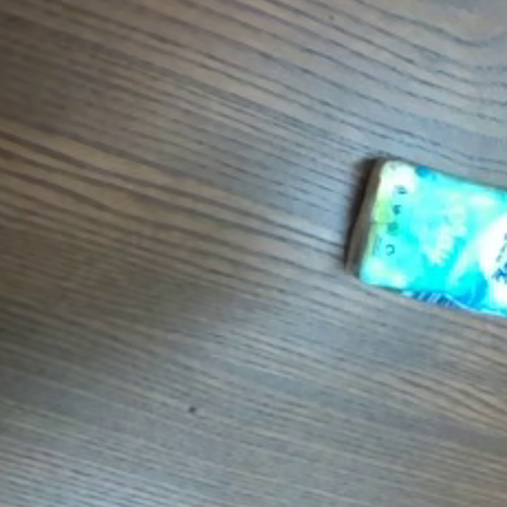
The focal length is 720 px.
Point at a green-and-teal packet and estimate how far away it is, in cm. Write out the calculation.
Pixel: (444, 228)
Edges: (428, 301), (459, 180)
Size in pixels = sqrt((459 - 428)^2 + (301 - 180)^2) = 125 px
Physical size: about 5.2 cm
Depth = focal length * physical size / size in pixels = 720 * 5.2 / 125 = 30.0 cm
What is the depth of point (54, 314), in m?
0.30
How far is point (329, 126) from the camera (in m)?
0.31
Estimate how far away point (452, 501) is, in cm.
35.6
